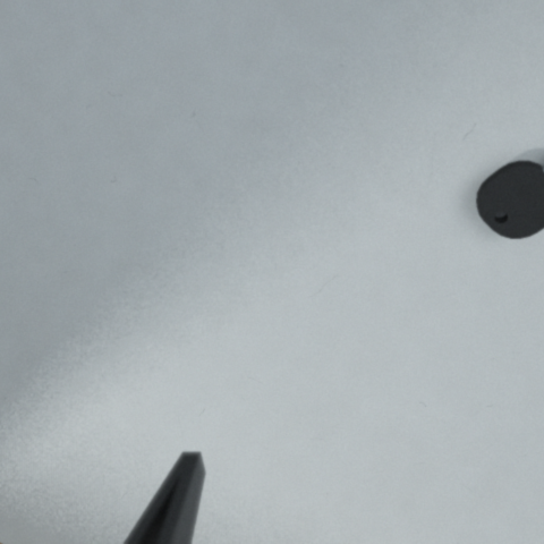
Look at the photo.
Forward distance along the gripper's axis, fingertips to the key at [535, 188]? roughly 109 mm
gripper pushed 89 mm where it points... still short of the spot at [145, 467]? Answer yes or no. yes
How far is it, along the gripper's heading, from the fingertips to the spot at [363, 448]? roughly 115 mm
From the wrist camera view, is the key at [535, 188] on the gripper's left side? Answer yes or no. no
Identify whether the spot at [363, 448] is left or right of the gripper in the image. left
The spot at [145, 467], relative to the gripper: left side or right side? left
Give me the side offset to the spot at [249, 292], measured from the fingertips. 55 mm to the left
